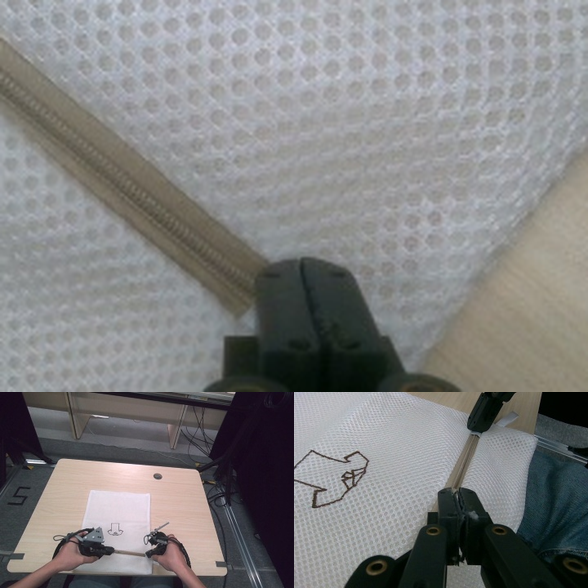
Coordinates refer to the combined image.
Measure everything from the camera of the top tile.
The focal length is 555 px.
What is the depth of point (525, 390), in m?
0.104
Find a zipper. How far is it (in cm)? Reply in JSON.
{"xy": [80, 143], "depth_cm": 11.6}
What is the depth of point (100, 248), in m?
0.116
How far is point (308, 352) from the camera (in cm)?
7.1
